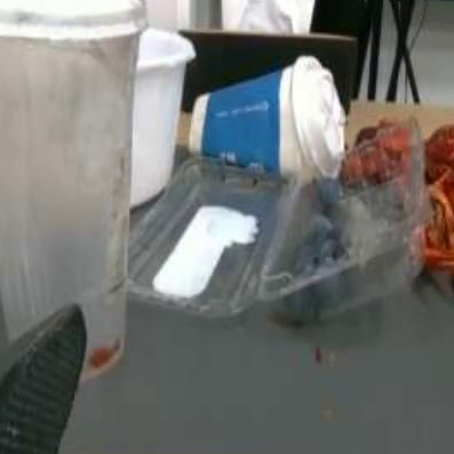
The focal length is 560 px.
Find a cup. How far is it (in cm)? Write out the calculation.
Location: (279, 120)
Endpoints: (201, 96), (344, 125)
Size in the image = sqrt((344 - 201)**2 + (125 - 96)**2) = 146 px
Physical size ~ 13.8 cm
Depth = focal length * physical size / size in the image = 560 * 13.8 / 146 = 52.9 cm
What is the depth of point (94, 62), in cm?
22.5
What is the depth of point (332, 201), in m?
0.456
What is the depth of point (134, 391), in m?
0.274
